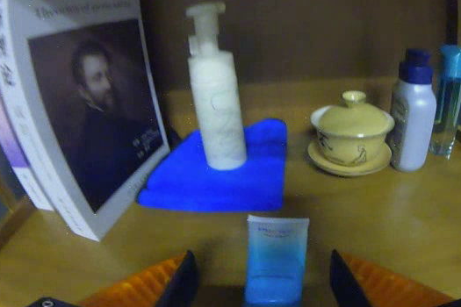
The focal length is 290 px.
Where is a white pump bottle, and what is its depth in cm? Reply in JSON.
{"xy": [217, 95], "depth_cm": 25.0}
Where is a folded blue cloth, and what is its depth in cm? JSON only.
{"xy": [219, 178], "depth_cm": 26.0}
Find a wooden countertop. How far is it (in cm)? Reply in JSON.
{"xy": [438, 231], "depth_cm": 19.3}
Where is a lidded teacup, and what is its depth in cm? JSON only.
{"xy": [351, 132], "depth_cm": 24.8}
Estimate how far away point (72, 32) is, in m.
0.172
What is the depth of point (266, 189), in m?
0.251
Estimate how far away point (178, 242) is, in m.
0.211
